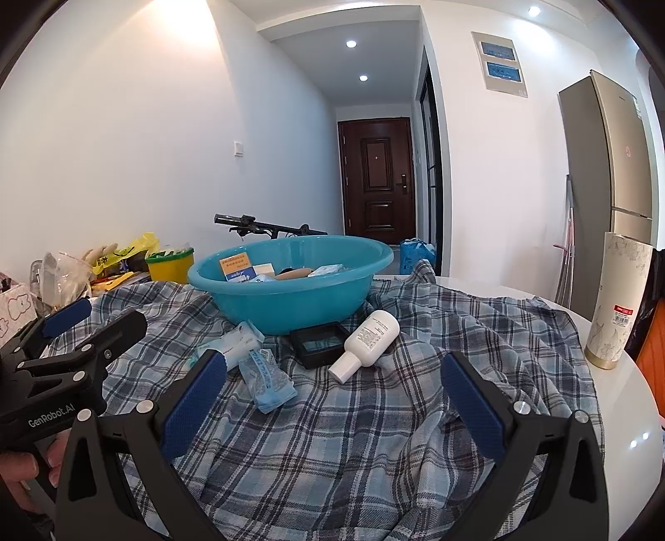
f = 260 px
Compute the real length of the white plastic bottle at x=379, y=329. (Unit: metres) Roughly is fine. 0.09 metres
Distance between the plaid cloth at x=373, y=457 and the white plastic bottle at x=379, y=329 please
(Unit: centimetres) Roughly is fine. 13 centimetres
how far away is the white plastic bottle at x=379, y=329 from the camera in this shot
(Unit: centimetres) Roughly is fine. 26 centimetres
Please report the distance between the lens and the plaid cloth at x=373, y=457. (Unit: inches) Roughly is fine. 6 inches
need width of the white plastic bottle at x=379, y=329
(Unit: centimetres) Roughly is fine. 4 centimetres
